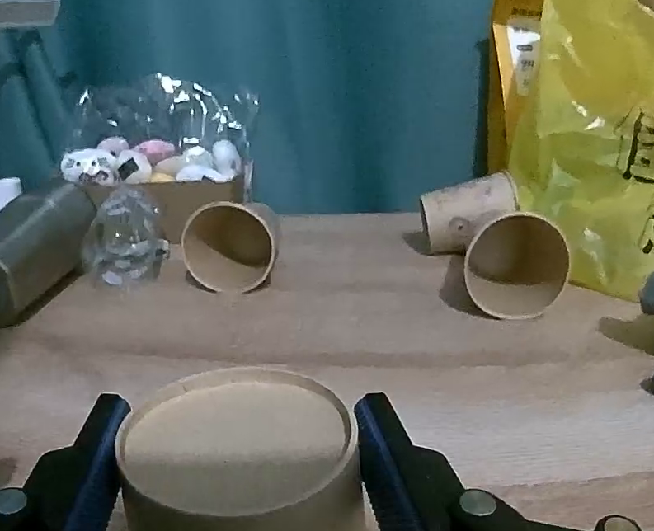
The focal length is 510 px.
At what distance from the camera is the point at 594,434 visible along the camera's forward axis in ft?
0.676

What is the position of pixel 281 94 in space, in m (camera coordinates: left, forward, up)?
(0.052, 0.599, 0.210)

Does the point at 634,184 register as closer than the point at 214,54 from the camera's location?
Yes

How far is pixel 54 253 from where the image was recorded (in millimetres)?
376

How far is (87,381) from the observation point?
10.52 inches

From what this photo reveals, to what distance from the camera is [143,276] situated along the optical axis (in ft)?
1.395

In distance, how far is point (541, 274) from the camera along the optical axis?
33.8 centimetres

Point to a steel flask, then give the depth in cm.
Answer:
(19,268), 32.5 cm

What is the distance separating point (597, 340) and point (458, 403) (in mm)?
116

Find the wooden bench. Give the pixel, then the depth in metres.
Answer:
(538, 392), 0.244 metres

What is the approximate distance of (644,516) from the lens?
15.5cm

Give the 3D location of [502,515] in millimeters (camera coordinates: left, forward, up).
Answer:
(-31, 74, -41)

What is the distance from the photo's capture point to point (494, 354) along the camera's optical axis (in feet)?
0.933

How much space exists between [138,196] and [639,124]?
1.439 ft

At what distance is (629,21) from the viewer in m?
0.290

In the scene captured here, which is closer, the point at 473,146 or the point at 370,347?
the point at 370,347

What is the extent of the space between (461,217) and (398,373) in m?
0.196

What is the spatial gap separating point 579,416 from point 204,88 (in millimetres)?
533

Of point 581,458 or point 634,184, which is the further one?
point 634,184
